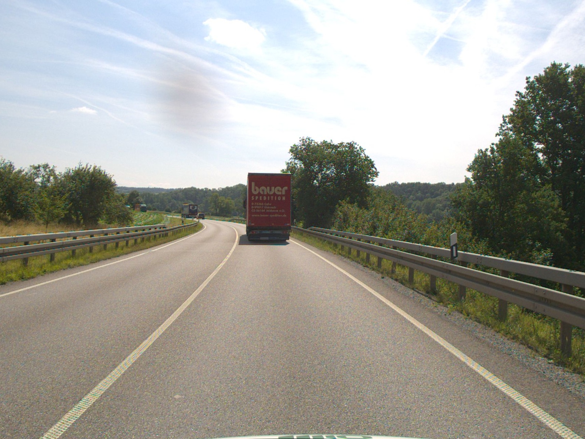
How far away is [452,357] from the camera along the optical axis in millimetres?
6381

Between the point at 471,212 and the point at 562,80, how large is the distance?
23.1m

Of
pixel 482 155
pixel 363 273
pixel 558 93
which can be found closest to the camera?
pixel 363 273

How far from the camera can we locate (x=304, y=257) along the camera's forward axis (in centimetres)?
2119

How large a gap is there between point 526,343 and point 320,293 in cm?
474

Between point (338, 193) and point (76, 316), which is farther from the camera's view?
point (338, 193)

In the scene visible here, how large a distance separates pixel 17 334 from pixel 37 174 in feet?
236

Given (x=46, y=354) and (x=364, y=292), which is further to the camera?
(x=364, y=292)

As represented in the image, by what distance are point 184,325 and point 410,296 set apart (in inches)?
190

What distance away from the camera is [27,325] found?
8067 millimetres

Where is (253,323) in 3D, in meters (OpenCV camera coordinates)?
(-0.54, 1.39, 8.30)

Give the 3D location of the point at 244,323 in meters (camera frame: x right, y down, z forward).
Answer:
(-0.67, 1.40, 8.32)

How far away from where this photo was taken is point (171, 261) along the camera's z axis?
19.0 meters

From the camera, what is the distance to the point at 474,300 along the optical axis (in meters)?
9.95

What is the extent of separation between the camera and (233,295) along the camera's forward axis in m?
11.2

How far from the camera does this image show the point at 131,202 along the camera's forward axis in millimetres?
71622

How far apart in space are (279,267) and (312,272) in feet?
5.71

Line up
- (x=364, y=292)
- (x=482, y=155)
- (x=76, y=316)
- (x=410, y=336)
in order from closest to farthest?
1. (x=410, y=336)
2. (x=76, y=316)
3. (x=364, y=292)
4. (x=482, y=155)

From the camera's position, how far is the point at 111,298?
1058 cm

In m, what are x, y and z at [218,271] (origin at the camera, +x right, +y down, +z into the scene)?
(-1.98, 1.33, 15.77)

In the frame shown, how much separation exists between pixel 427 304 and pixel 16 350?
641 centimetres

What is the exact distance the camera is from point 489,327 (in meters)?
8.18
